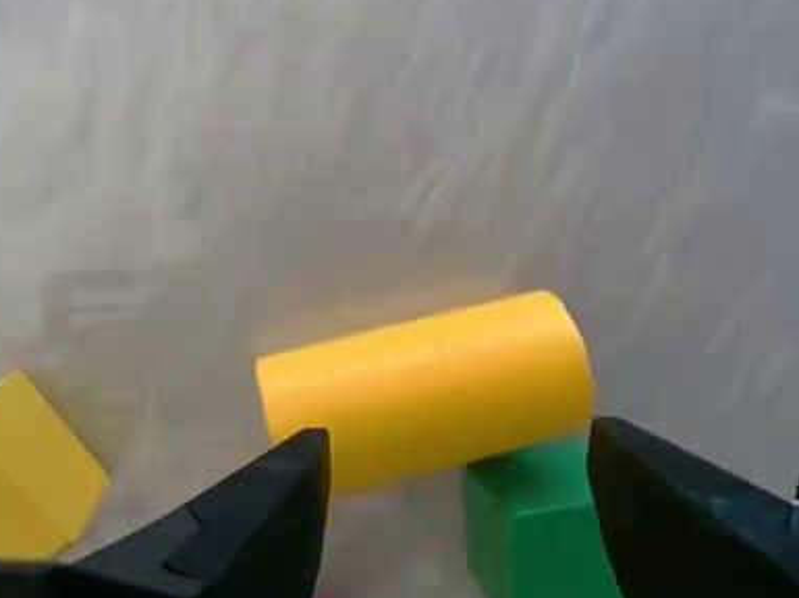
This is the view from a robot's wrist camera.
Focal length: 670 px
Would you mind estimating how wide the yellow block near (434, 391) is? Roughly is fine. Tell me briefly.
About 3 cm across.

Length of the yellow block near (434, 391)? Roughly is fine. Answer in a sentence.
It's about 6 cm long.

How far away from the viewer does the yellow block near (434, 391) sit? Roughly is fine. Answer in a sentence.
It's about 12 cm away.

